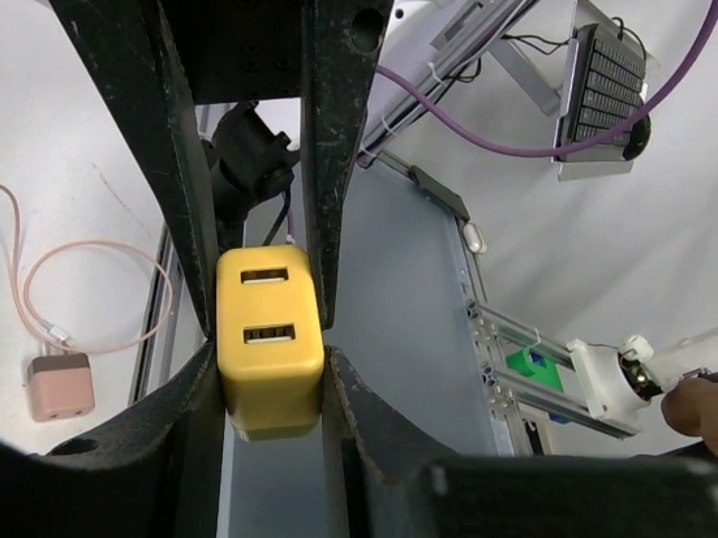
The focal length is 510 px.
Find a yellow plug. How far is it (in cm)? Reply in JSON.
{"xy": [270, 348], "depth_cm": 12.2}
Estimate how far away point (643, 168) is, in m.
1.043
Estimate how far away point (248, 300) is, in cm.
12.9
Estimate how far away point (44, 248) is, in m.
0.454
